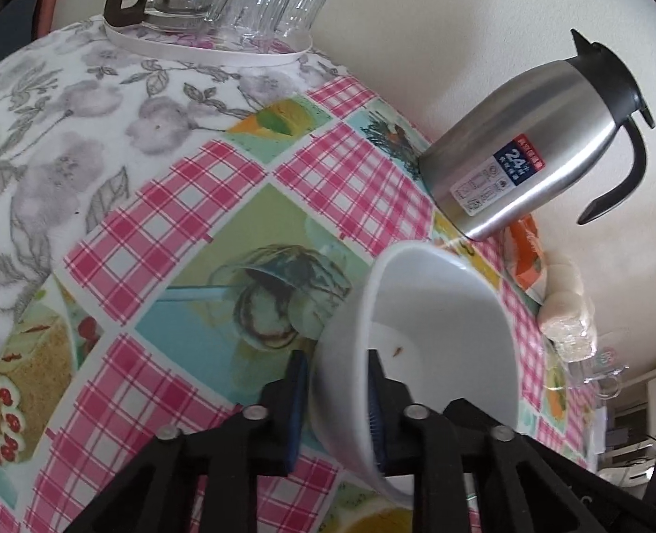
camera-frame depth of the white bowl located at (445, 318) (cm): 15.3
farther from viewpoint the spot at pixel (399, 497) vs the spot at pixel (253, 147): spot at pixel (253, 147)
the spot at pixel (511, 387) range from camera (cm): 12.0
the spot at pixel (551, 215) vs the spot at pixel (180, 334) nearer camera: spot at pixel (180, 334)
